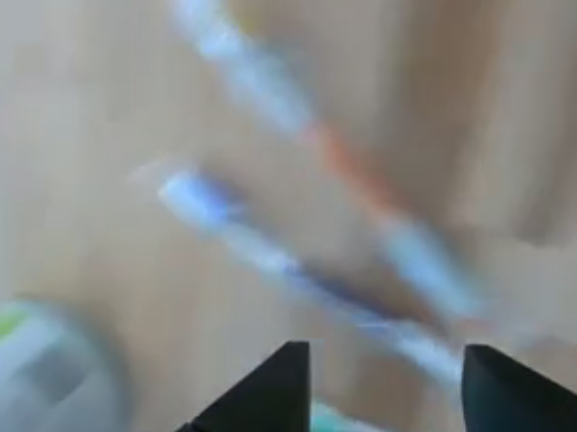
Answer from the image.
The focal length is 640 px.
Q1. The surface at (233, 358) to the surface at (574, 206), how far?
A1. Approx. 17.7 centimeters

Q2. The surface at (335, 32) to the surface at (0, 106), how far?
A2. Approx. 16.7 centimeters

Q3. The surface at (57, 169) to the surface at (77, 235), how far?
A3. Approx. 3.4 centimeters

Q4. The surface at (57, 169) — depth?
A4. Approx. 31.7 centimeters

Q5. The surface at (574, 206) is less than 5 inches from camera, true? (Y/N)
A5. N

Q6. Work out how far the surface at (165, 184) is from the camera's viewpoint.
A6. Approx. 30.2 centimeters

